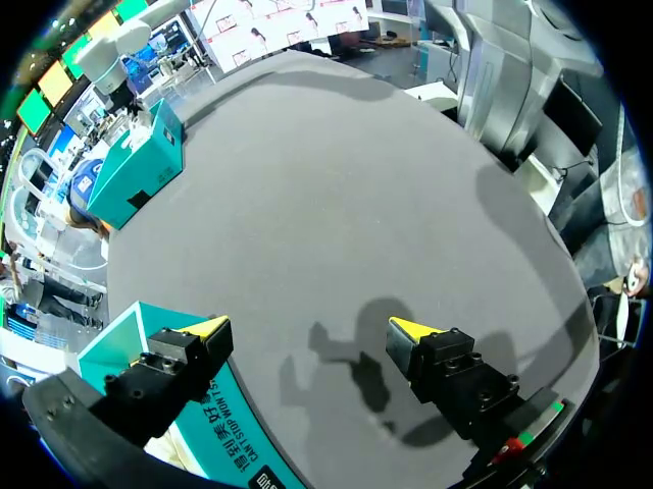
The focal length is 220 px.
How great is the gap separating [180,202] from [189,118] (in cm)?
46.4

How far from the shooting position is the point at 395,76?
5.751 feet

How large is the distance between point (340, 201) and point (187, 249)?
0.966 ft

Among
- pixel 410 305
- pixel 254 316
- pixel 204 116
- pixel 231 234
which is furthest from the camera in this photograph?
pixel 204 116

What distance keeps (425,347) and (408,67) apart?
3.033m

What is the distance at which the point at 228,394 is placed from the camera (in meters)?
0.210

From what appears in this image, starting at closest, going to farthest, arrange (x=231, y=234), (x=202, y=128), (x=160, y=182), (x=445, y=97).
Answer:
(x=231, y=234) → (x=160, y=182) → (x=202, y=128) → (x=445, y=97)

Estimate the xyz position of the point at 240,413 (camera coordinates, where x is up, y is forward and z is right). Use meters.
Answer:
(-0.223, 0.202, -0.101)

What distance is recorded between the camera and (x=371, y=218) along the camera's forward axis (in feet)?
1.018

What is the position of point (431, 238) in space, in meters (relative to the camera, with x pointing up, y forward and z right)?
(0.005, 0.280, 0.162)

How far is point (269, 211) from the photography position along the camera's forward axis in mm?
350

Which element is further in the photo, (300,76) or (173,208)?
(300,76)

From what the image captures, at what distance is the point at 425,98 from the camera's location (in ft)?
2.418

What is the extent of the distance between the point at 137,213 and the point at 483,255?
2.605 ft

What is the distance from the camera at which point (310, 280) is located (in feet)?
0.957

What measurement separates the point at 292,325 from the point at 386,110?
474 millimetres

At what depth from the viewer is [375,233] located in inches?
11.80

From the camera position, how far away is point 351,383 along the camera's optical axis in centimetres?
22.6

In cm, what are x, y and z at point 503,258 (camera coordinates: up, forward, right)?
(-2.4, 24.1, 28.6)

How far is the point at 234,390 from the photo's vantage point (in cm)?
22.7

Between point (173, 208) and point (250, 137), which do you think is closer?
point (173, 208)

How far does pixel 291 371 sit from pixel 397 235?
23.6cm

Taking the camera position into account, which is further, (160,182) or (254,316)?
(160,182)
